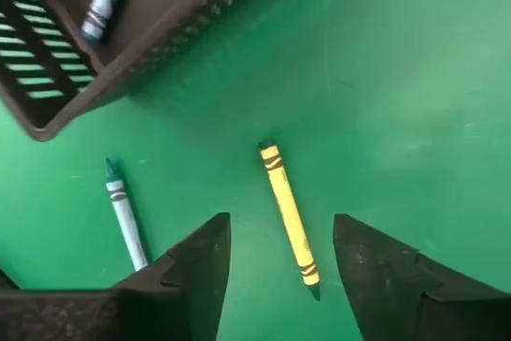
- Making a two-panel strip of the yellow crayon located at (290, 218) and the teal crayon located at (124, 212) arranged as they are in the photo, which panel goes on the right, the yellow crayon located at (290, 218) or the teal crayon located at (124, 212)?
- The yellow crayon.
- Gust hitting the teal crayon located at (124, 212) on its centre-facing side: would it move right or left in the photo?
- Left.
